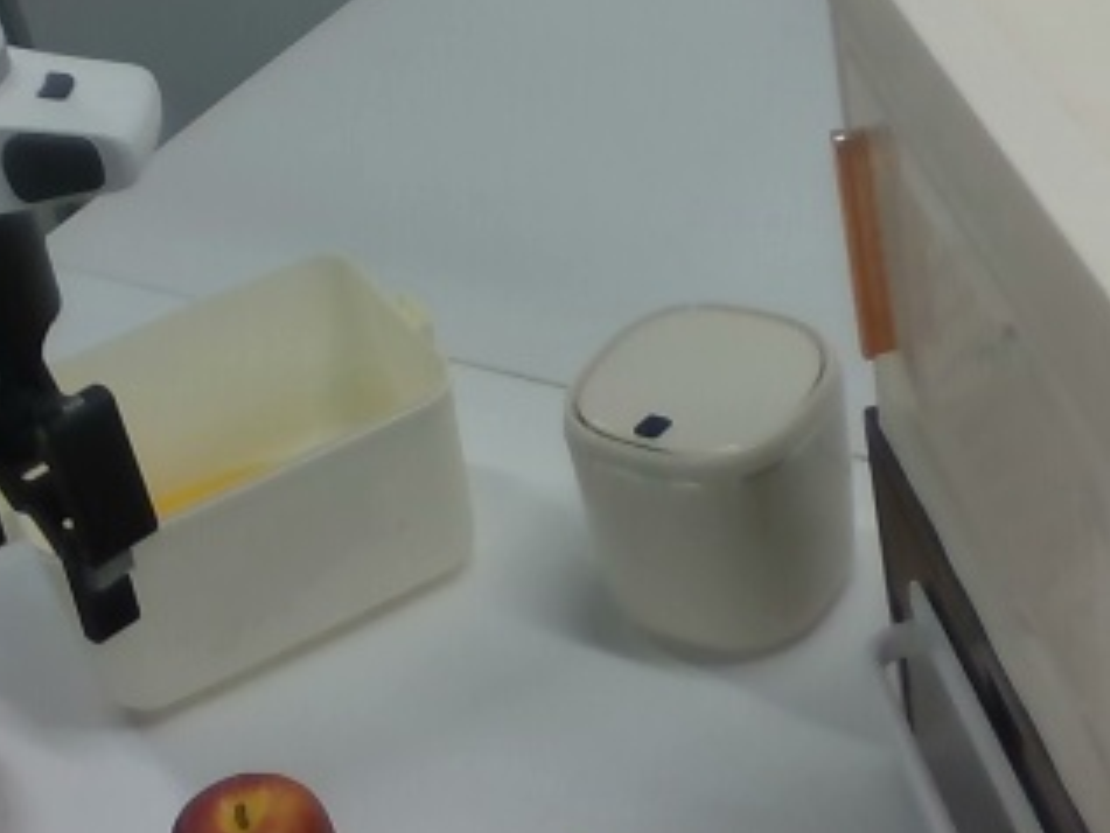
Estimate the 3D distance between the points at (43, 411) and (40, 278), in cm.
4.7
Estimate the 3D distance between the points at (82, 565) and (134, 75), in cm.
17.6
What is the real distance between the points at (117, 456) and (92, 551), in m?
0.034
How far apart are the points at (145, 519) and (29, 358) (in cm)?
6.9
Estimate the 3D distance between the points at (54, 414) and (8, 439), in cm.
3.6
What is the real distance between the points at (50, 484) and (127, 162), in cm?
12.9
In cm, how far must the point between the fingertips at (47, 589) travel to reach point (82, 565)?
6.1
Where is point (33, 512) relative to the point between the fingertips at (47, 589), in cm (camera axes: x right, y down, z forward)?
0.5, -3.5, -6.4
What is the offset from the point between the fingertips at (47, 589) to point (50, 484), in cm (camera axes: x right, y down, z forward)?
1.1, -4.5, -6.0
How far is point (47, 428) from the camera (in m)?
0.717
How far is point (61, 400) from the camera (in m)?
0.731
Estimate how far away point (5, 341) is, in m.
0.730
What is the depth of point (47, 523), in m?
0.753
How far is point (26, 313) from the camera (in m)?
0.735
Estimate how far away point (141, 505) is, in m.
0.741
